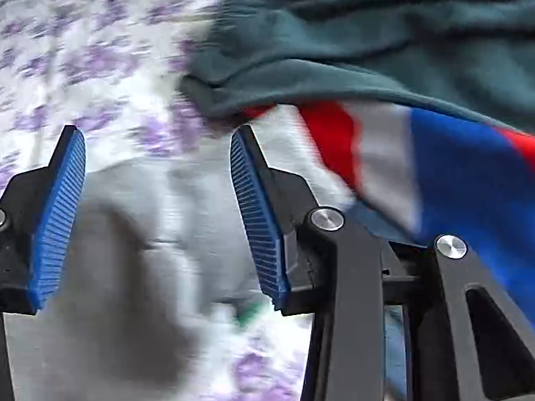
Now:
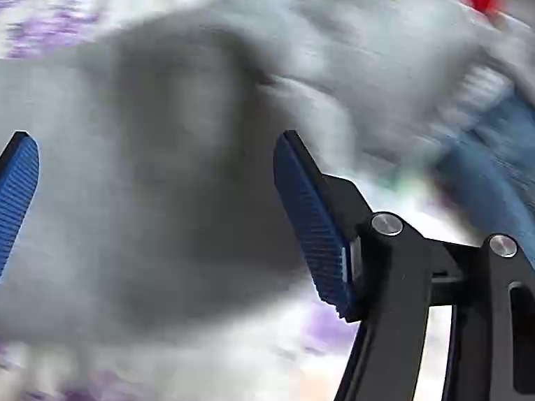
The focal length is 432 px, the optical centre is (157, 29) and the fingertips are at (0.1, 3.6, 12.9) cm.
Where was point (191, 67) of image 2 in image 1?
[93, 231]
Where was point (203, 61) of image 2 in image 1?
[100, 226]
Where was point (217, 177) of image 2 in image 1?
[119, 315]
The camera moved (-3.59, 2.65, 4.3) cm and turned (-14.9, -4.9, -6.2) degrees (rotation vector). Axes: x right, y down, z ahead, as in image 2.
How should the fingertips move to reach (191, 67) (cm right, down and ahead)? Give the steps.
Match in image 1: (93, 231)
Lens distortion: too large to triangulate
Estimated depth ≈ 17.2 cm
Right of the camera = (x - centre x) × depth / focal length = (191 - 157) × 17.2 / 432 = 1.4 cm
Down from the camera = (y - centre y) × depth / focal length = (67 - 29) × 17.2 / 432 = 1.5 cm
From the fingertips = (right, down, depth) - fingertips = (1.4, 1.5, 17.2) - (0.1, 3.6, 12.9) = (1.3, -2.1, 4.3) cm
Between the fingers? no
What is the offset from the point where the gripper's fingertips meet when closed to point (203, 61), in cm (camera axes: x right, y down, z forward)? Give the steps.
Match in image 1: (100, 226)
Lens distortion: too large to triangulate
Estimated depth ≈ 16.9 cm
Right of the camera = (x - centre x) × depth / focal length = (203 - 157) × 16.9 / 432 = 1.8 cm
Down from the camera = (y - centre y) × depth / focal length = (61 - 29) × 16.9 / 432 = 1.3 cm
From the fingertips = (right, down, depth) - fingertips = (1.8, 1.3, 16.9) - (0.1, 3.6, 12.9) = (1.7, -2.3, 4.0) cm
Between the fingers? no
